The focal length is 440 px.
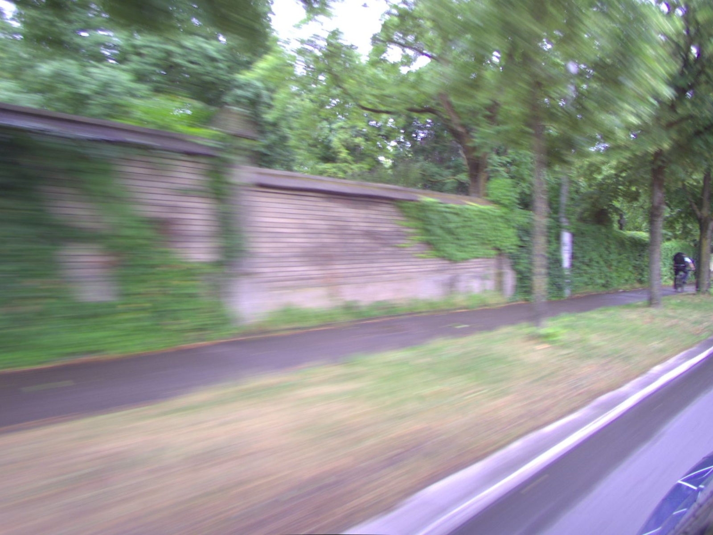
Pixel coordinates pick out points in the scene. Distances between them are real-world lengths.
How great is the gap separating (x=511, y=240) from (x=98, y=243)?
1017 cm

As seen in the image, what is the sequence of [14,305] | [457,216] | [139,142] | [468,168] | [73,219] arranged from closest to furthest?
[14,305] < [73,219] < [139,142] < [457,216] < [468,168]

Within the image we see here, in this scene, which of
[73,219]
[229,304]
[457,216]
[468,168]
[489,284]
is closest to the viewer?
[73,219]

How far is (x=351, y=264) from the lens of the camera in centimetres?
840

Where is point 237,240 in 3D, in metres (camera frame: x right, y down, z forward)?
(-1.71, -0.37, 6.30)

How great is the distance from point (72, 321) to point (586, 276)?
16.3 m

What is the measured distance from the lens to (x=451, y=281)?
1073 cm

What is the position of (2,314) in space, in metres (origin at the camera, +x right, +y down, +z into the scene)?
(-3.61, 0.46, 4.35)

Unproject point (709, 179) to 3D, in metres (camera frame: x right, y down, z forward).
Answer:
(12.81, -3.09, 16.65)

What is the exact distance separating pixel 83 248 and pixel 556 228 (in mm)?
13380

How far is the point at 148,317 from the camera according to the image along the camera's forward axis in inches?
215

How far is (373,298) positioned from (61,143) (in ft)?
18.8

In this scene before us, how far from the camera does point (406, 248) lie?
956 centimetres

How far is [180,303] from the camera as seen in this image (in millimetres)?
5735

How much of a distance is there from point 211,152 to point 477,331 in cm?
498

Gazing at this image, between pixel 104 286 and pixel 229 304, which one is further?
pixel 229 304

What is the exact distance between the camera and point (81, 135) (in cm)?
498

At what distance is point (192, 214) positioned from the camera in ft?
20.1

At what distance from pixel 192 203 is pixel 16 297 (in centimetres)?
237

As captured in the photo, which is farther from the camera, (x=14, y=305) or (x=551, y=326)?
(x=551, y=326)

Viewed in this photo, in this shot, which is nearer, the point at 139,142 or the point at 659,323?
the point at 139,142

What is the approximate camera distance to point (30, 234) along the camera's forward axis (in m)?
4.72

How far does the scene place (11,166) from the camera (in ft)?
14.9
